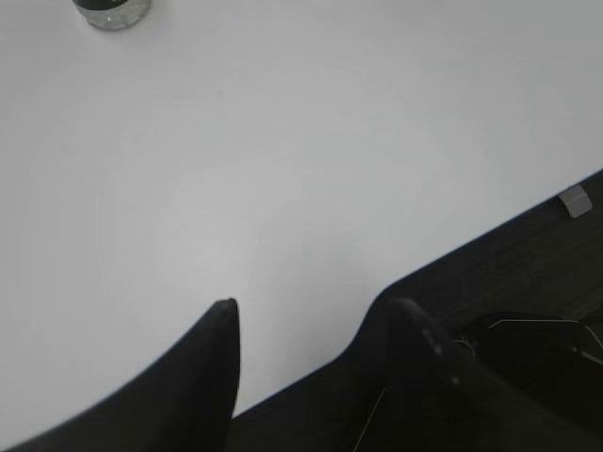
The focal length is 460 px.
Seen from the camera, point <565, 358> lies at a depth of 69.0 centimetres.
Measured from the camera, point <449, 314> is 108.3 centimetres away.
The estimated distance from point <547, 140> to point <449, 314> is 80.5 centimetres.
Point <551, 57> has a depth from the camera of 37.8 centimetres.
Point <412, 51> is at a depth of 38.2 centimetres.
